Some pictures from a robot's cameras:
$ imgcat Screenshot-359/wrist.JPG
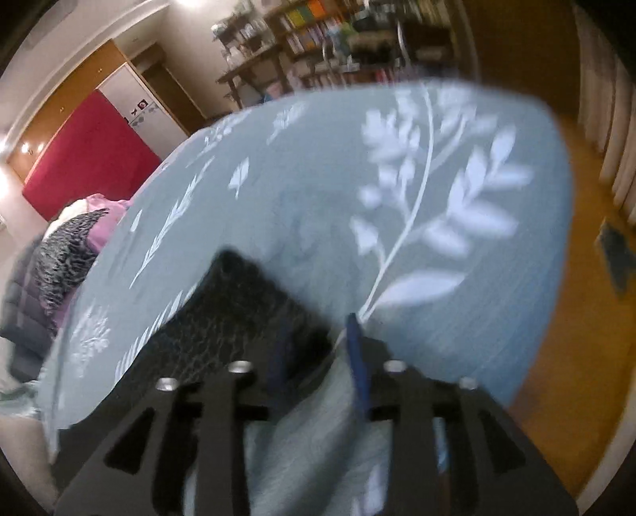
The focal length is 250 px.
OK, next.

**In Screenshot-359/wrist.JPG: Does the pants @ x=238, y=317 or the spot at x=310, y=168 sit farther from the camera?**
The spot at x=310, y=168 is further.

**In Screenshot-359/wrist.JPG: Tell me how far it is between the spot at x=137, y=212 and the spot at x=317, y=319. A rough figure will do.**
Roughly 68cm in a straight line.

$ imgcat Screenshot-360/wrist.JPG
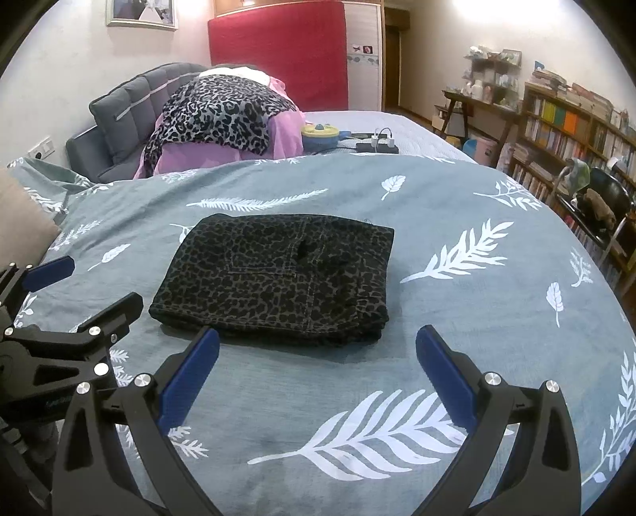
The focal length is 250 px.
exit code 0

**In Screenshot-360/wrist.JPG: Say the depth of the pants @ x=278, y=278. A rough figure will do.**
It's 29cm away.

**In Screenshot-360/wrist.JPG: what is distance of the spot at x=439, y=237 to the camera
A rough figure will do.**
It's 39cm away.

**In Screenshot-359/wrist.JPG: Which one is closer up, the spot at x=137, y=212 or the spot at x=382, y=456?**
The spot at x=382, y=456 is the nearer one.

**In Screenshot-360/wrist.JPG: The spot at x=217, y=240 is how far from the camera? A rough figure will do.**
33cm or so.

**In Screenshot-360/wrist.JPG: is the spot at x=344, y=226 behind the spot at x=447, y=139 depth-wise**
Nope

